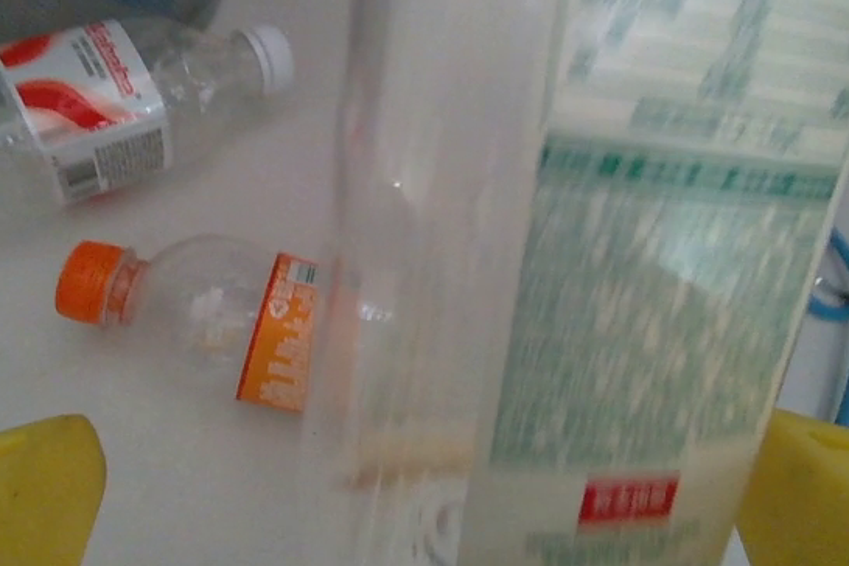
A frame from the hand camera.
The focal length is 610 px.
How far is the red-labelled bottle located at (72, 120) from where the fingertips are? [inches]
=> 7.8 inches.
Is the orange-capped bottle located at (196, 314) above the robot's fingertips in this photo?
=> Yes.
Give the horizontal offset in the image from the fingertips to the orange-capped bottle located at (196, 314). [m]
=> Left by 0.075 metres.
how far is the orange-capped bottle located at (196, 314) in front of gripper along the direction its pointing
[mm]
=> 112 millimetres.
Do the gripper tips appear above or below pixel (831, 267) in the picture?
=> Below.
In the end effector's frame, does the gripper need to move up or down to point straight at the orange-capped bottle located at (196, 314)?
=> Down.
